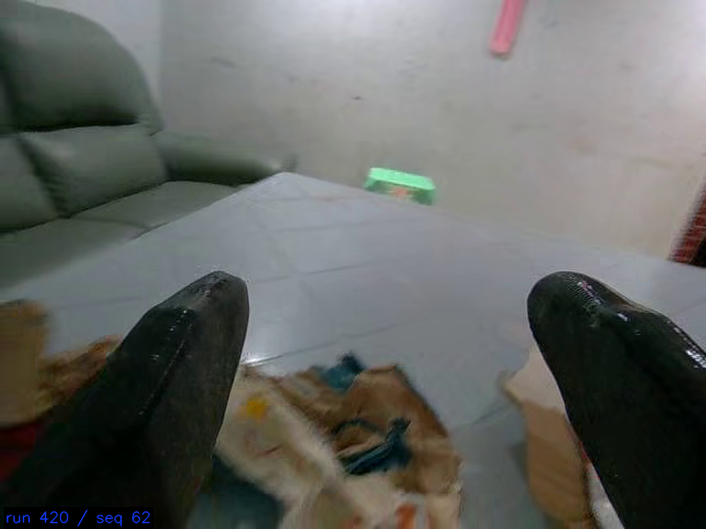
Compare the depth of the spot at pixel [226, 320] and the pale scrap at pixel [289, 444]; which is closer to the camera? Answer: the spot at pixel [226, 320]
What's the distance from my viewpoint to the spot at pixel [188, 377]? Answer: 2.7in
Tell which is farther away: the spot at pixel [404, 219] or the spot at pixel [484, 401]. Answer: the spot at pixel [404, 219]
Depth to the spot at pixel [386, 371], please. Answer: 10.5in
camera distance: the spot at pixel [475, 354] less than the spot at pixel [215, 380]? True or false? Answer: false
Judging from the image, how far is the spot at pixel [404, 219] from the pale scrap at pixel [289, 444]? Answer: 26.4in
